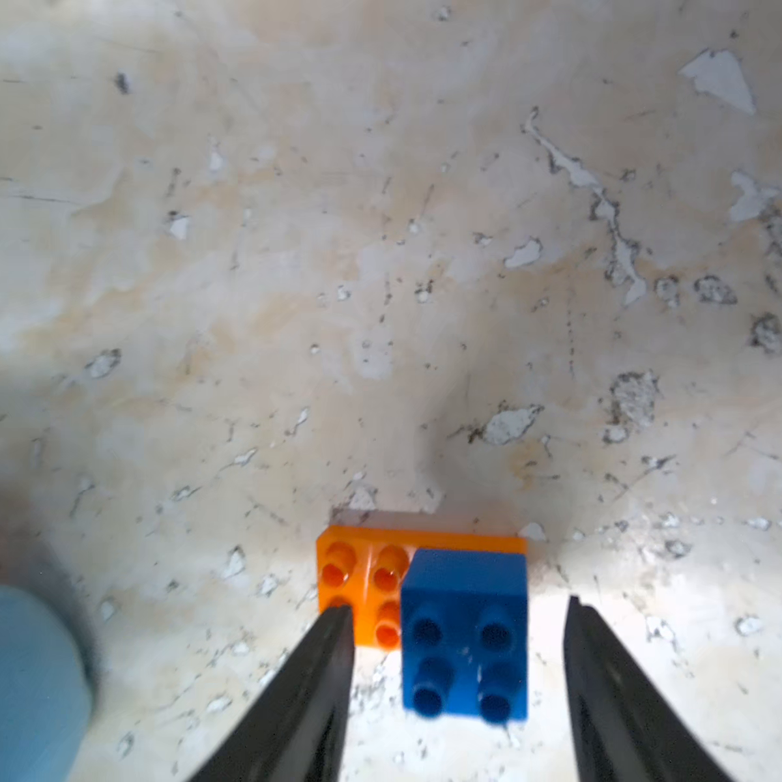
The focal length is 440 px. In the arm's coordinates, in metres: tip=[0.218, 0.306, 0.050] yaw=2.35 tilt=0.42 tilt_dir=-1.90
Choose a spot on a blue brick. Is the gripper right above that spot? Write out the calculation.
Blue brick: at (462, 595)
Where the gripper would land: (452, 608)
Error right in the image: about 0.002 m
Error up in the image: about 0.002 m
Image right, in the arm's axes = (cos(yaw), sin(yaw)) = (cos(2.35), sin(2.35)) = (-0.703, 0.711)
Image up, in the arm's axes = (-sin(yaw), cos(yaw)) = (-0.711, -0.703)
Move = error right * image right + error up * image up = 0.002 * (-0.703, 0.711) + 0.002 * (-0.711, -0.703) = (-0.003, 0.000) m
Target = tip + move = (0.218, 0.306) + (-0.003, 0.000) = (0.215, 0.306) m
Distance to move = sqrt((-0.003)^2 + 0.000^2) = 0.003 m
Lined up (within 0.02 m)? 0.003 < 0.02, so yes
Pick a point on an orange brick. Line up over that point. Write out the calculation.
Orange brick: at (362, 558)
Where the gripper would land: (452, 608)
Error right in the image: about -0.030 m
Error up in the image: about -0.001 m
Image right, in the arm's axes = (cos(yaw), sin(yaw)) = (cos(2.35), sin(2.35)) = (-0.703, 0.711)
Image up, in the arm's axes = (-sin(yaw), cos(yaw)) = (-0.711, -0.703)
Move = error right * image right + error up * image up = -0.030 * (-0.703, 0.711) + (-0.001) * (-0.711, -0.703) = (0.022, -0.021) m
Target = tip + move = (0.218, 0.306) + (0.022, -0.021) = (0.240, 0.285) m
Distance to move = sqrt(0.022^2 + (-0.021)^2) = 0.030 m
Lined up before moving (within 0.02 m)? 0.030 >= 0.02, so no
